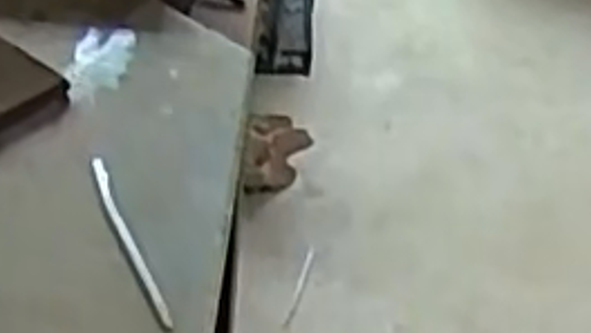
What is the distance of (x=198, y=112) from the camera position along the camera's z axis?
2.145 feet

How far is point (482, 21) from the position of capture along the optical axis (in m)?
1.524

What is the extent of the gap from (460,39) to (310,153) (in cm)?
25.1

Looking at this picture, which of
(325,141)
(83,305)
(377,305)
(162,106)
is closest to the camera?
(83,305)

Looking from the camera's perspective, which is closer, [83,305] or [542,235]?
[83,305]

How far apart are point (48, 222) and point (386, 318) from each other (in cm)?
66.8

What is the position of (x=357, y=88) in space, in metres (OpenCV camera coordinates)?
(0.067, -0.085, 1.438)

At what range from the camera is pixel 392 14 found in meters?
1.544

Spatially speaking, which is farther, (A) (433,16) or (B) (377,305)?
(A) (433,16)

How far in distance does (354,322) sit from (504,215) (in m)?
0.209

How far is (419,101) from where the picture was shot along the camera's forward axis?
55.85 inches

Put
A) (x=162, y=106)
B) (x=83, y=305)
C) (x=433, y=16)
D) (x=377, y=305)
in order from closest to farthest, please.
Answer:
1. (x=83, y=305)
2. (x=162, y=106)
3. (x=377, y=305)
4. (x=433, y=16)

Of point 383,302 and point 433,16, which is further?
point 433,16

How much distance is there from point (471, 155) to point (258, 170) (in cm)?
22.5

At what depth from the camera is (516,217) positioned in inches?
52.12

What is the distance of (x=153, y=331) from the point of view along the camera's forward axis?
562 mm

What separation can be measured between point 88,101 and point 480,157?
77.4 cm

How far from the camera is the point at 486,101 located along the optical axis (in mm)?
1416

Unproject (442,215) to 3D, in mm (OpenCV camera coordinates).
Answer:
(145, 48, 1322)

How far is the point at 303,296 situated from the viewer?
122.7 cm

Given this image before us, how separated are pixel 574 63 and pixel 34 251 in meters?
0.998

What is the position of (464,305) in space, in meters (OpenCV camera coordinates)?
(0.153, 0.126, 1.218)

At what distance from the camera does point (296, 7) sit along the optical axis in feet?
4.216
